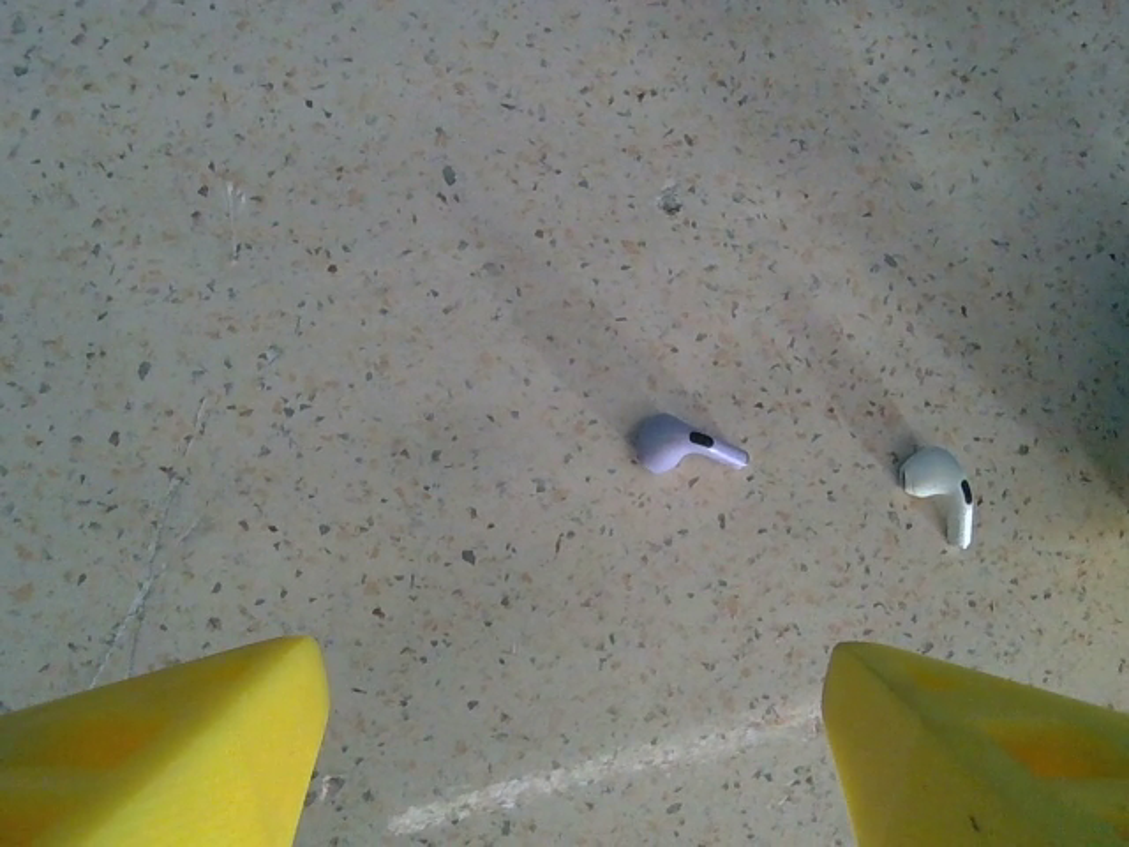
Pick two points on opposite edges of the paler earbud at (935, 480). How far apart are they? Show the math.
True span ≈ 2.7 cm
Endpoints: (911, 454), (973, 523)
Span in pixels = √((973 - 911)² + (523 - 454)²) = 93 px
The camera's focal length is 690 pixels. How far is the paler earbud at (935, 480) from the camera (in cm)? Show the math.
Depth = focal length × true span / span in pixels = 690 × 2.7 / 93 = 20.0 cm
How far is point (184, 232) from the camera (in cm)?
17.9
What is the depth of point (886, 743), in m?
0.081
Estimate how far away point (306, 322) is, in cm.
18.3
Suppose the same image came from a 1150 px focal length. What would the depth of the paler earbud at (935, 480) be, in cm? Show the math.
Depth = focal length × true span / span in pixels = 1150 × 2.7 / 93 = 33.4 cm
